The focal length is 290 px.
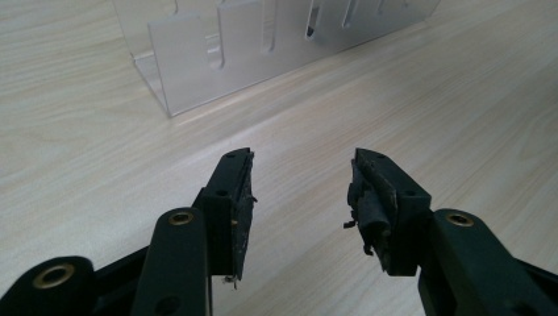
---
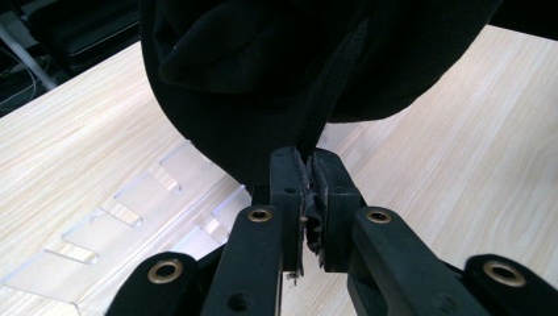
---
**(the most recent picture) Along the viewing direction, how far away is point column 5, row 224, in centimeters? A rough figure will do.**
28

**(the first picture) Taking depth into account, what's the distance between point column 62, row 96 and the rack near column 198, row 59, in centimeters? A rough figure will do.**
10

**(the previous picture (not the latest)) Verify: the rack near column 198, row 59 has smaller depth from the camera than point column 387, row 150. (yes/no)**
Yes.

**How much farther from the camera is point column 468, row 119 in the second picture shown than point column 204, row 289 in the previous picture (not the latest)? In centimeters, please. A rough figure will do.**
25

